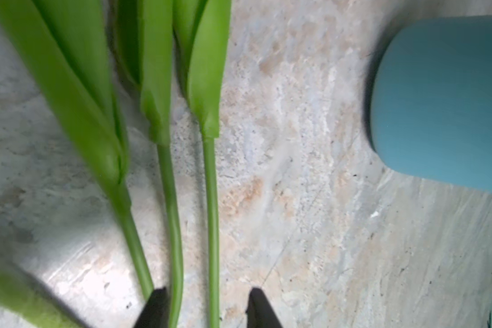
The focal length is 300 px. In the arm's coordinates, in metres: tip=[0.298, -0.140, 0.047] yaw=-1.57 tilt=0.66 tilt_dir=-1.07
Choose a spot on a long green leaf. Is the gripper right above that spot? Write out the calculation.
Long green leaf: pixel (89, 127)
Where the gripper would land: (153, 239)
Offset right in the picture ≈ -0.027 m
Offset up in the picture ≈ 0.050 m
Picture right, in the arm's axes = (cos(yaw), sin(yaw)) = (cos(-1.57), sin(-1.57)) = (0.001, -1.000)
Picture up, in the arm's axes = (-sin(yaw), cos(yaw)) = (1.000, 0.001)
Move = offset right · picture right + offset up · picture up = -0.027 · (0.001, -1.000) + 0.050 · (1.000, 0.001) = (0.050, 0.027) m
Target = tip + move = (0.298, -0.140) + (0.050, 0.027) = (0.348, -0.113) m
Distance to move = √(0.050² + 0.027²) = 0.057 m
Lined up (within 0.02 m)? 0.057 ≥ 0.02, so no
